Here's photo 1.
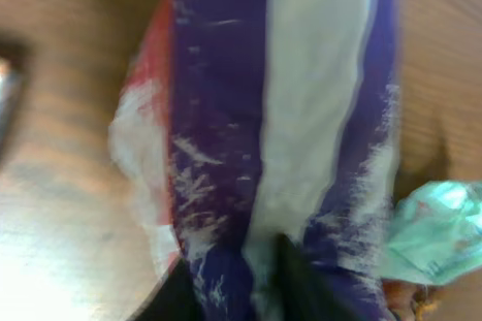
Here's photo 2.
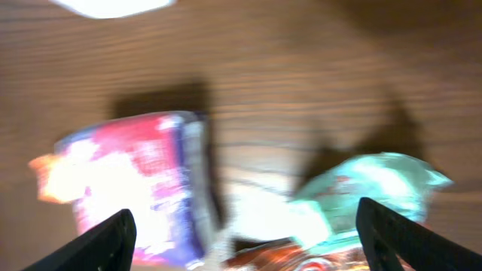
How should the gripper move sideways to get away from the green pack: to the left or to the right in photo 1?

left

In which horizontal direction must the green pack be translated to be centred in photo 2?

left

